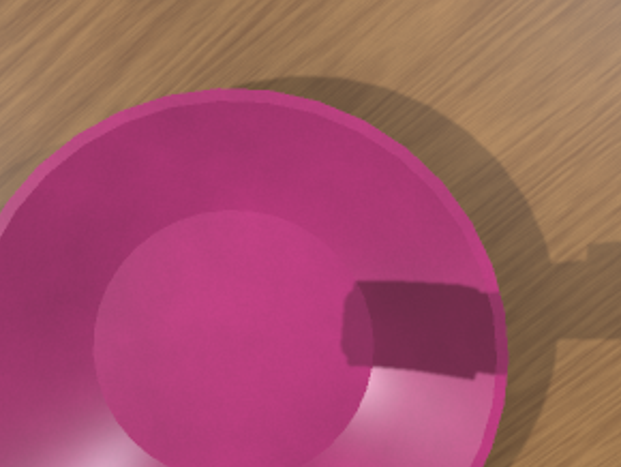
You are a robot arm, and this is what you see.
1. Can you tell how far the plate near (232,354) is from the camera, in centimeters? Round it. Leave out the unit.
24
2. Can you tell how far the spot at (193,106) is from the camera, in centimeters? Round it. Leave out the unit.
21
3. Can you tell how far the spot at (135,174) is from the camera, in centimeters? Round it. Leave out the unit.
22
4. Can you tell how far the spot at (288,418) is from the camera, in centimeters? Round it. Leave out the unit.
24
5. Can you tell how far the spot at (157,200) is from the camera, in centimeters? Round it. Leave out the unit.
23
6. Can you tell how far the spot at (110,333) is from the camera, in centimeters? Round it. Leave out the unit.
23
